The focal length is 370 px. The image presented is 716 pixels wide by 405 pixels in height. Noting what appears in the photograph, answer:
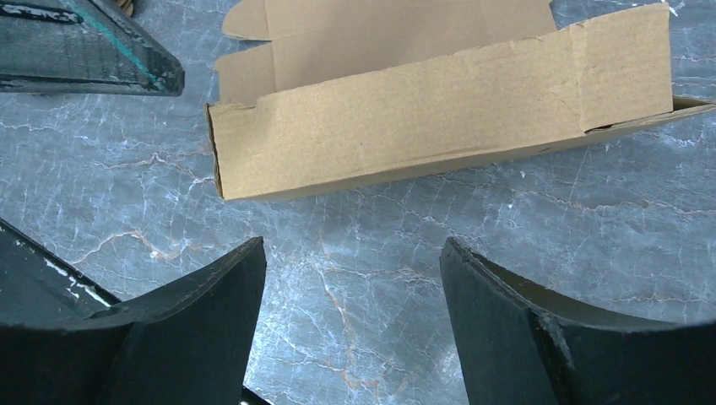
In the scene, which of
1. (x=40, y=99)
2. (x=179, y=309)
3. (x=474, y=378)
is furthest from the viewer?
(x=40, y=99)

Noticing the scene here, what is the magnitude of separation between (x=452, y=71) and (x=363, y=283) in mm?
149

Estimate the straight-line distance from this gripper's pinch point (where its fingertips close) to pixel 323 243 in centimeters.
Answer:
11.7

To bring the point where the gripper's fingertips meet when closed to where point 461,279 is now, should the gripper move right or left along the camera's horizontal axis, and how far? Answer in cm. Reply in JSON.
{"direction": "right", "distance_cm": 3.6}

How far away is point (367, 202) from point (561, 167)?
5.29 inches

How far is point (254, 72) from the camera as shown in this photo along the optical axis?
306 mm

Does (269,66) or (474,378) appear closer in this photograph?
(474,378)

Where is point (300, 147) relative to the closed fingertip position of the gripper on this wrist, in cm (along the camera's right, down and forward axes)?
(-2.6, -4.5, 3.0)

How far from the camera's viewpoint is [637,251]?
227mm

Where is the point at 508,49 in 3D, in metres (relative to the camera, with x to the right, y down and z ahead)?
(0.070, -0.071, 0.166)

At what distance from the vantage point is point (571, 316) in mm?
70

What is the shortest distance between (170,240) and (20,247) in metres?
0.142

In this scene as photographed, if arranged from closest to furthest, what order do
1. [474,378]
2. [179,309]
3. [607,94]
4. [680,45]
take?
[179,309]
[474,378]
[607,94]
[680,45]

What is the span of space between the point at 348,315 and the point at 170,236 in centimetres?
15.4

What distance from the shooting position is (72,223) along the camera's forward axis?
30.6cm

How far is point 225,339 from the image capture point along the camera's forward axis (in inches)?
4.07

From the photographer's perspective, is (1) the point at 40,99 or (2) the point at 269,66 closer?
(2) the point at 269,66

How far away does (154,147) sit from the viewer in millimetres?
307

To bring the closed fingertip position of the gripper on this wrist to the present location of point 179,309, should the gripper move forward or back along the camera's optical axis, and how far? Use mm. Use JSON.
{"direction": "back", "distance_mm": 72}

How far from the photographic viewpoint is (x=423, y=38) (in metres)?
0.285

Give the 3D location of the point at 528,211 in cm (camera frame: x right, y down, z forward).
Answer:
(11.6, 0.5, 24.4)

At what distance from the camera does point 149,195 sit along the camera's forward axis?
0.978 ft

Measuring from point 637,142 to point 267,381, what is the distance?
297mm

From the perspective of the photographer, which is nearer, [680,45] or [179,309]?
[179,309]

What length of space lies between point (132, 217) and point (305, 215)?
0.483ft

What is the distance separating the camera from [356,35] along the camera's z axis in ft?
0.972

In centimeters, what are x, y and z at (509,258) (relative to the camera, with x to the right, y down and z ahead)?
(10.1, 3.6, 23.9)
